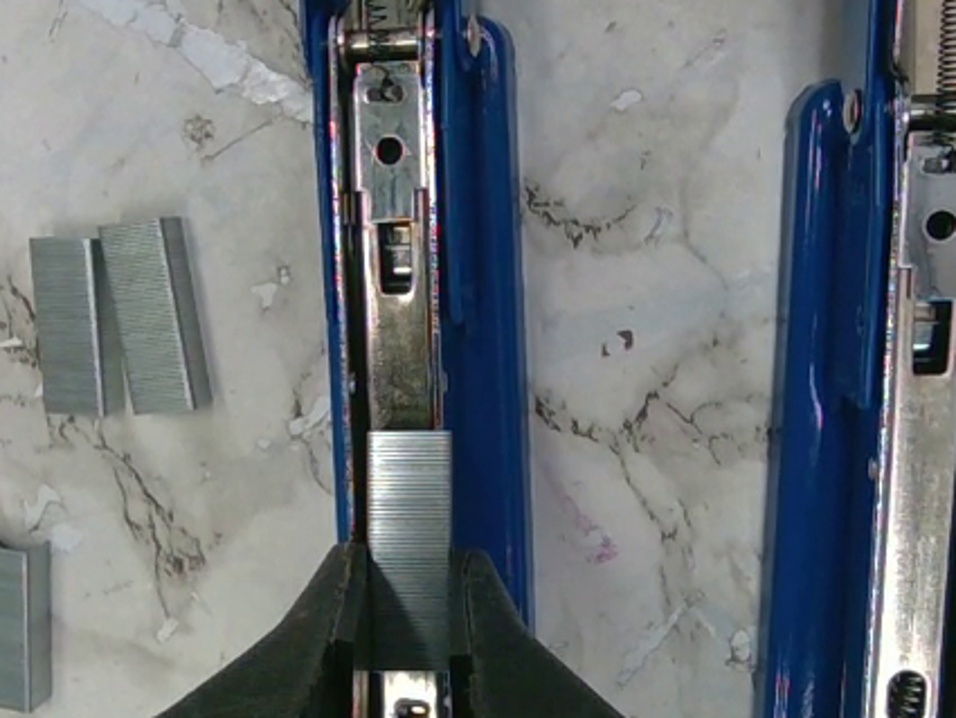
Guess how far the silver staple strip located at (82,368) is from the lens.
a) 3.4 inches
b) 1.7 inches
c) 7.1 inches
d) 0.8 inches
c)
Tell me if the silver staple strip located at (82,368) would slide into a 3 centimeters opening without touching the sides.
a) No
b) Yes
b)
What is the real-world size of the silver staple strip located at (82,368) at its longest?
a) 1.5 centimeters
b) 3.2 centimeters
b)
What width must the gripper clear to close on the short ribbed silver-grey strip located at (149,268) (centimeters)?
1.5 centimeters.
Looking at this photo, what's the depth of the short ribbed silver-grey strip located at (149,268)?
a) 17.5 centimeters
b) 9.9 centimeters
a)
